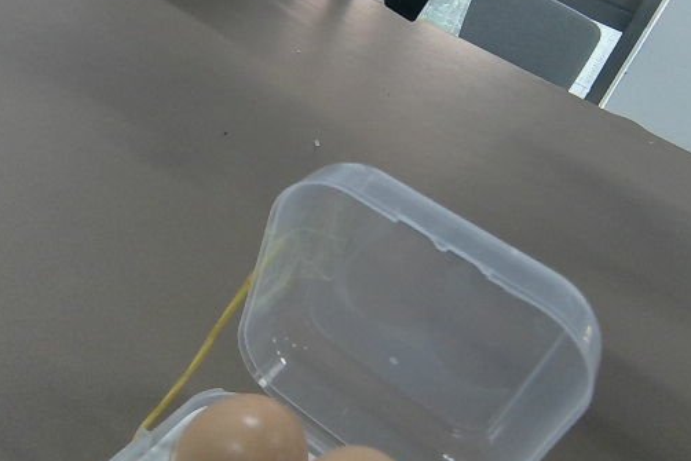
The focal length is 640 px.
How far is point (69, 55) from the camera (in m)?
0.524
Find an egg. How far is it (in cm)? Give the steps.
Position in the image: (241, 447)
Opposite edges: (171, 455), (307, 455)
Size in pixels = 307 - 171 = 136 px
Physical size ≈ 4.1 cm
Distance = focal length × physical size / size in pixels = 640 × 4.1 / 136 = 19.3 cm
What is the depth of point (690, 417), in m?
0.383
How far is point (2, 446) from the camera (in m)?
0.224
